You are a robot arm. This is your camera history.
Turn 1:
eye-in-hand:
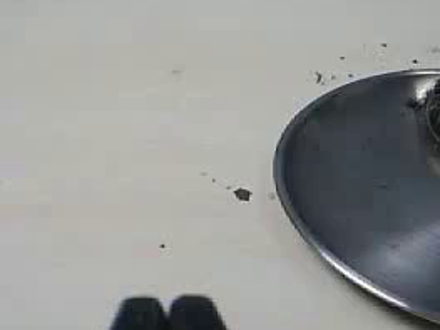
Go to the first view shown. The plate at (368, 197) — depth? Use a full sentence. Seen from the camera, the plate at (368, 197) lies at a depth of 40.7 cm.
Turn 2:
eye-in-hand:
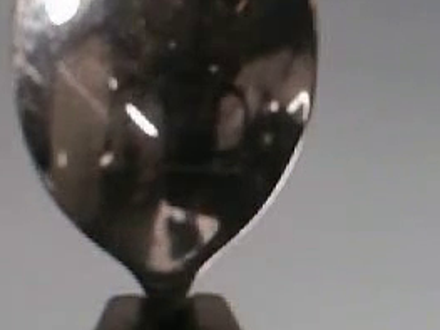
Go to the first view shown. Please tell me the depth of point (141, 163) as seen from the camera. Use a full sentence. The distance between the camera and point (141, 163) comes out to 43.2 cm.
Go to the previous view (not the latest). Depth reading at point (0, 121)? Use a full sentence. The camera sees point (0, 121) at a depth of 46.5 cm.
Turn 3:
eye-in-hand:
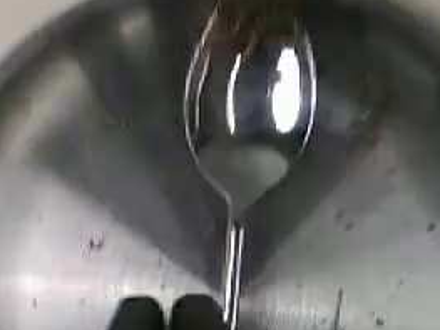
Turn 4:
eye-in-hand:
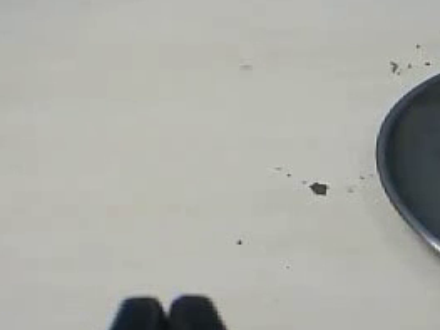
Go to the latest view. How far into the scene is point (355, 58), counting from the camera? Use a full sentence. The camera depth at point (355, 58) is 51.3 cm.
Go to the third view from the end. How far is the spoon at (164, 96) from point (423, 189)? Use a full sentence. The real-world distance between the spoon at (164, 96) and point (423, 189) is approximately 59.8 cm.
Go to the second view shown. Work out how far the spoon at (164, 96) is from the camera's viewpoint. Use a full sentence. The range from the camera to the spoon at (164, 96) is 10.3 cm.
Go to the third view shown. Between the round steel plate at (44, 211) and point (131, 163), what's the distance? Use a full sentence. Point (131, 163) lies at a distance from the round steel plate at (44, 211) of about 3.2 cm.
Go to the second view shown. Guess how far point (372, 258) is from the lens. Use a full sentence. Measured from the camera, point (372, 258) is 67.0 cm away.
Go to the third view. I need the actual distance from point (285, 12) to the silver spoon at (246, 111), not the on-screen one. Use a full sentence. Between point (285, 12) and the silver spoon at (246, 111), the distance is 3.2 cm.
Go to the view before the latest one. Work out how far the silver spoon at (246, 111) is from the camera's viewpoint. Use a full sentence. Seen from the camera, the silver spoon at (246, 111) lies at a depth of 25.6 cm.
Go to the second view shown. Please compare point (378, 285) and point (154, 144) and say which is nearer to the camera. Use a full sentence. Of point (378, 285) and point (154, 144), the camera is closer to point (154, 144).
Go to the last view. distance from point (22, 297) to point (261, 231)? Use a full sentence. The estimated distance from point (261, 231) to point (22, 297) is 11.3 cm.
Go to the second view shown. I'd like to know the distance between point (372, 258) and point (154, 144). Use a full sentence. The distance separating point (372, 258) and point (154, 144) is roughly 58.5 cm.
